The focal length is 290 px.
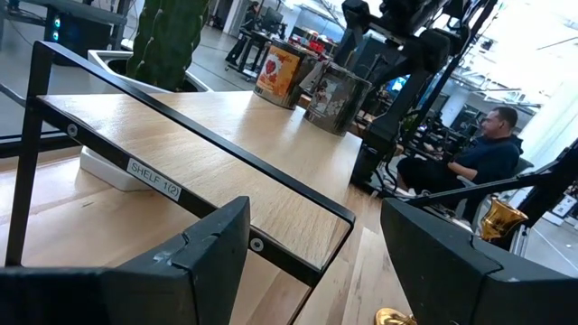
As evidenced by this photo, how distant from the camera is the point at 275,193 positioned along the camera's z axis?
0.200 metres

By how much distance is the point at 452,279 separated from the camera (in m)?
0.067

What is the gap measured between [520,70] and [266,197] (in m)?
3.641

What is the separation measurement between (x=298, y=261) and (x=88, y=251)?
0.752ft

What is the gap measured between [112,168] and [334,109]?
1.017ft

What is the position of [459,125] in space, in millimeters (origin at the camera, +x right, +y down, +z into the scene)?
(1675, -397, 2899)

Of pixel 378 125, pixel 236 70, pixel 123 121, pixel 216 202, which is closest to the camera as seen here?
pixel 216 202

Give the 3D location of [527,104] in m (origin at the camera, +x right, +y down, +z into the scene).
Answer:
(2.385, -0.611, 2.916)

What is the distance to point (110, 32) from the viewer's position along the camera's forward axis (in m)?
2.360

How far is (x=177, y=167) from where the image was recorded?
0.178m

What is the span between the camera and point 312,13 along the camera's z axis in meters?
2.989

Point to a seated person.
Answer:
(479,155)

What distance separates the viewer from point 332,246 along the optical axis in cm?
16.9

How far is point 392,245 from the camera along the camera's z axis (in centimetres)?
9.6

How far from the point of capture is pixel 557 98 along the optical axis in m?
2.683

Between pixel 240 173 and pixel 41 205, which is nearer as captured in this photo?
pixel 240 173

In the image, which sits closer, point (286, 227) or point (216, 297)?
point (216, 297)

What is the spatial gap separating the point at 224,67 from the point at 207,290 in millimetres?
3100
